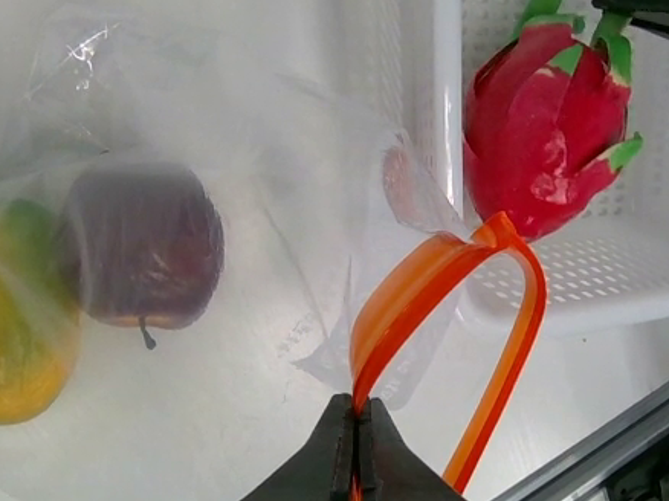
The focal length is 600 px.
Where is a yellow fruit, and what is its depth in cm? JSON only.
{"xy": [2, 330], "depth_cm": 26.1}
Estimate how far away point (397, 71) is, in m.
0.364
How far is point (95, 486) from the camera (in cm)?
36.0
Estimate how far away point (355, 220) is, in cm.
38.0
